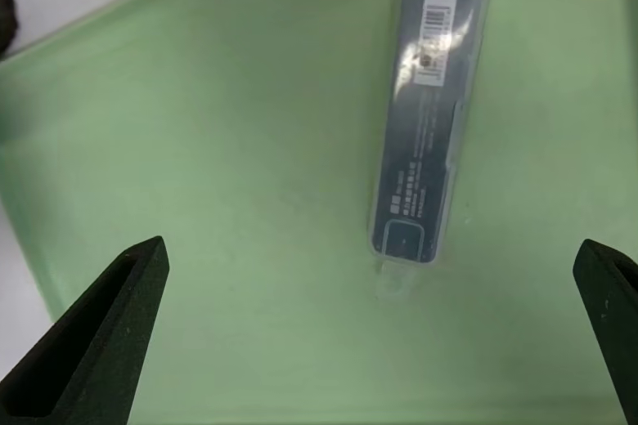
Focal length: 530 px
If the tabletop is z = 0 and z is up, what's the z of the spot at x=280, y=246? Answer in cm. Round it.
Approximately 0 centimeters.
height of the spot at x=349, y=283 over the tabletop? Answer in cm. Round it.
Approximately 0 centimeters.
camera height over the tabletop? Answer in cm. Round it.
Approximately 26 centimeters.
